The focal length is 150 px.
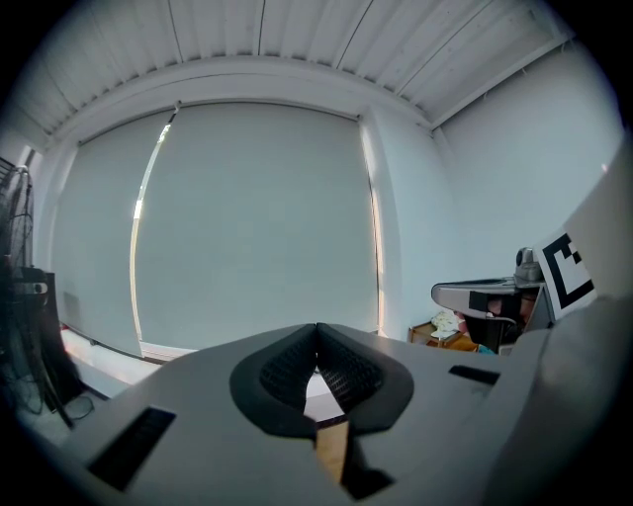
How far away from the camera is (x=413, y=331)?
1.013 meters

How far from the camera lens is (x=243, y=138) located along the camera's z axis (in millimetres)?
1042

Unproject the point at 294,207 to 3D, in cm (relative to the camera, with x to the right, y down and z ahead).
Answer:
(-17.9, -34.3, 112.1)

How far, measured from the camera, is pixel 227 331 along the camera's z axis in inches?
35.31

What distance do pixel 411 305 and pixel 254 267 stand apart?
128.7 cm

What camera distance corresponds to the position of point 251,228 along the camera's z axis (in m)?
1.017

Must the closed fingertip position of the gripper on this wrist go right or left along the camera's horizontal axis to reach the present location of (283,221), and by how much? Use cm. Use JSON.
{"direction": "left", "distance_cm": 26.2}

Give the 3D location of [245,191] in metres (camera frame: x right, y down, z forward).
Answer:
(-0.540, -0.455, 1.023)

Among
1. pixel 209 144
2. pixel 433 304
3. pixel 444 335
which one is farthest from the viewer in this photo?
pixel 433 304

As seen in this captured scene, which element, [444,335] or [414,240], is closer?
[444,335]

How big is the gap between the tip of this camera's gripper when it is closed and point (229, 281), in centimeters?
104.5

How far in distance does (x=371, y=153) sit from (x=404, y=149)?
367 millimetres

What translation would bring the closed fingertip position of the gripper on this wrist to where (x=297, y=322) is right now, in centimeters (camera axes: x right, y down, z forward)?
(-15.9, 48.1, 94.1)

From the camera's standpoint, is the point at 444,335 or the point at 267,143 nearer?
the point at 444,335

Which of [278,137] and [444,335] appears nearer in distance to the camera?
[444,335]

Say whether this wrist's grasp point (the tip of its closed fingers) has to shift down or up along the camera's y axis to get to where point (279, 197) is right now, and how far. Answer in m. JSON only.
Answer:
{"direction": "up", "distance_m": 0.471}

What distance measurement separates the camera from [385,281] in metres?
1.230

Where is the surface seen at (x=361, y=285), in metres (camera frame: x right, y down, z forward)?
(0.376, 0.290, 1.234)

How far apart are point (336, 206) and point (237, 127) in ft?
3.830

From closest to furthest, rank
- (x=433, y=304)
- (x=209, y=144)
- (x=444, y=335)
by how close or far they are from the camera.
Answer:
(x=444, y=335), (x=209, y=144), (x=433, y=304)

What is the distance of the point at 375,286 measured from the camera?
4.189ft

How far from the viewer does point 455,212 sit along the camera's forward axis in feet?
4.785

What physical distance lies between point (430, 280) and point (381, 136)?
1459mm

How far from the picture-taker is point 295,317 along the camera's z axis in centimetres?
105.0

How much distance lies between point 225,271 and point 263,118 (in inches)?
56.54

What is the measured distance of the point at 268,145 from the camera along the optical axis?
43.39 inches

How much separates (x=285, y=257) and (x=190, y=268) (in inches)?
27.33
